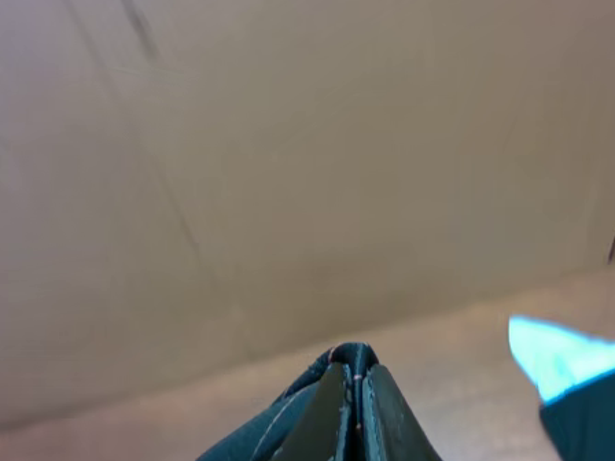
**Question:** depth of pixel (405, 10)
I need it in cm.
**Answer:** 46.0 cm.

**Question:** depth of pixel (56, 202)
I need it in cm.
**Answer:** 55.2 cm.

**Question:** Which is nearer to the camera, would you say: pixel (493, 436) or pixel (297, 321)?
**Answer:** Pixel (493, 436).

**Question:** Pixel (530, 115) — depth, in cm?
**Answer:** 55.8 cm.

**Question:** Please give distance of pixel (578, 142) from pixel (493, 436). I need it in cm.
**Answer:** 43.3 cm.

